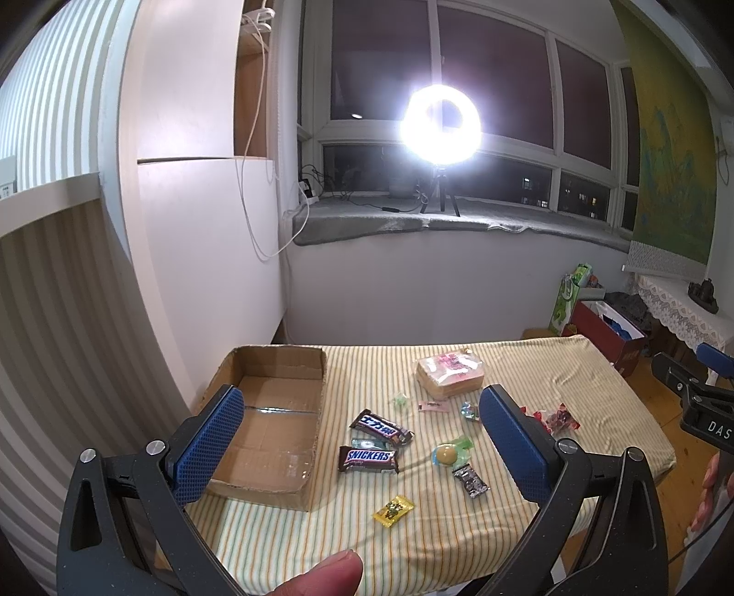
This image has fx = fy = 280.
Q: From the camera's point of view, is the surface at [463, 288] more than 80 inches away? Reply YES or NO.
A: NO
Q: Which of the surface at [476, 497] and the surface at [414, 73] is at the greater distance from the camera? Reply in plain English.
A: The surface at [414, 73], it's more distant.
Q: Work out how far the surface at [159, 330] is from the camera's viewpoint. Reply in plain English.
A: I'd say 11.5 inches.
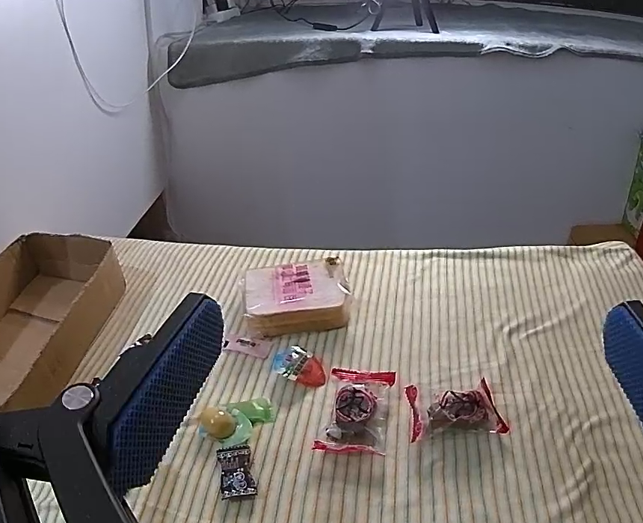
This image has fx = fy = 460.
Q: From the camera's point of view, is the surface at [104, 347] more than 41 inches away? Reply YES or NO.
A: NO
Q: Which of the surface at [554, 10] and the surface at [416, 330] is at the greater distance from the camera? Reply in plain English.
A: The surface at [554, 10], it's more distant.
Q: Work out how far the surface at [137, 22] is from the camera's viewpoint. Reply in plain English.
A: I'd say 32.1 inches.
